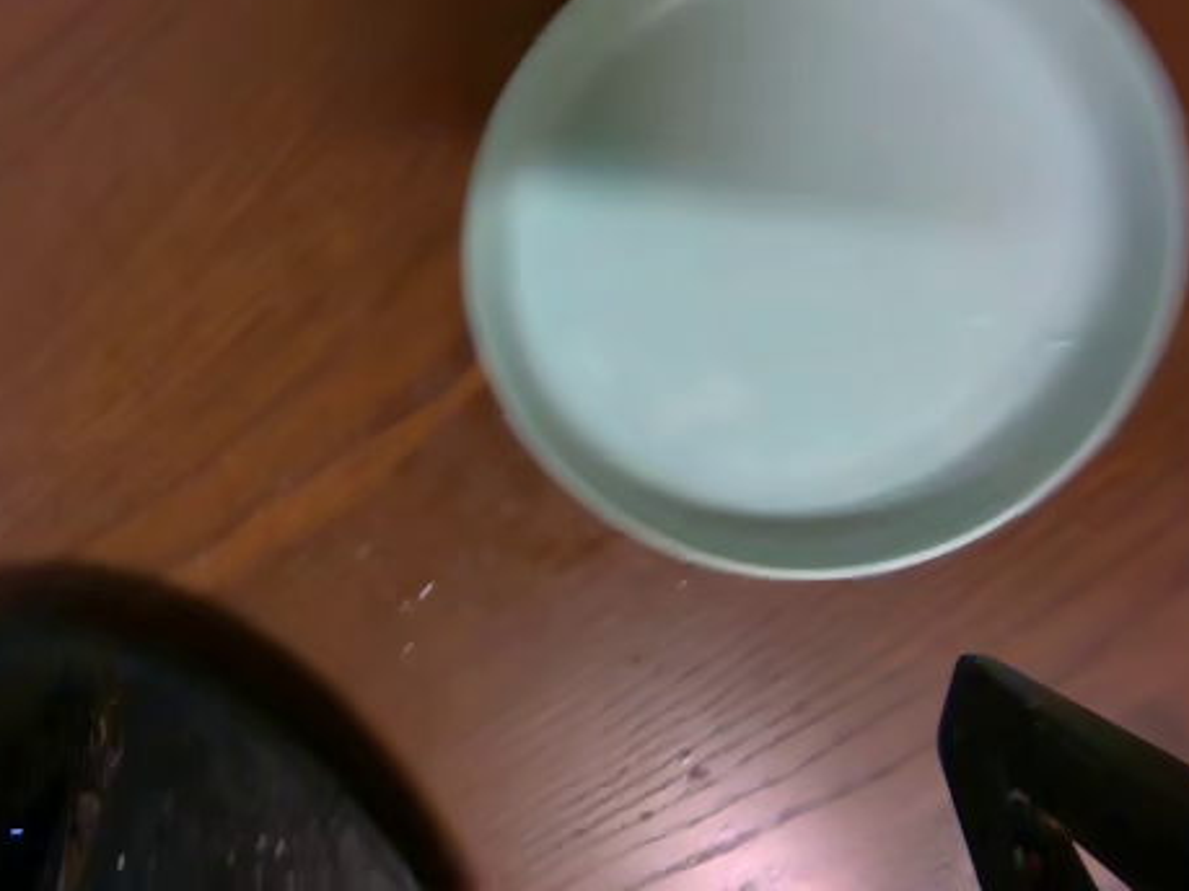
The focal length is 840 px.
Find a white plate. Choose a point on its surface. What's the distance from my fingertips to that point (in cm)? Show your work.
Where the fingertips would meet: at (511, 730), depth ≈ 9.5 cm
White plate: at (835, 213), depth ≈ 24.9 cm
Forward = object depth - fingertip depth = 24.9 - 9.5 = 15.4 cm
Right of the fingertips ≈ 9.6 cm
Down from the fingertips ≈ -9.7 cm
Distance = sqrt(forward^2 + right^2 + down^2) = sqrt(15.4^2 + 9.6^2 + (-9.7)^2) = 20.6 cm
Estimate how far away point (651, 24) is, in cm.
25.2
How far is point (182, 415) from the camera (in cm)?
31.7
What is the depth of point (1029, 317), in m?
0.236
